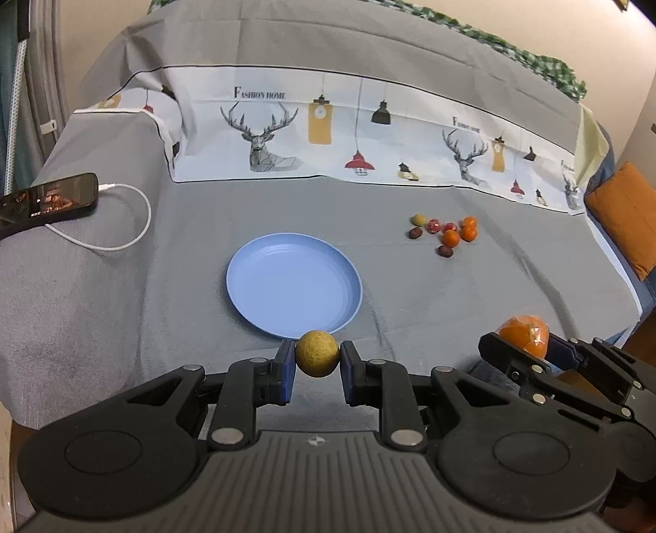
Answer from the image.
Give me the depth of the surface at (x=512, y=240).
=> 25.8 inches
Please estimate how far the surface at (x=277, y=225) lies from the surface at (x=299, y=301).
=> 6.8 inches
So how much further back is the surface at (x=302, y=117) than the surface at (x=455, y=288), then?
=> 6.4 inches
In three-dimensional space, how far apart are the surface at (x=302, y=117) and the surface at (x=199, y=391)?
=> 29.0 inches
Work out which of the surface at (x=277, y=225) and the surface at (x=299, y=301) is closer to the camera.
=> the surface at (x=299, y=301)
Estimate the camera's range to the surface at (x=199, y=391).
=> 3.4 inches
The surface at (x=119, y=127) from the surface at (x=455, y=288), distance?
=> 26.1 inches
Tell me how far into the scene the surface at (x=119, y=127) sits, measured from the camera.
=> 15.2 inches
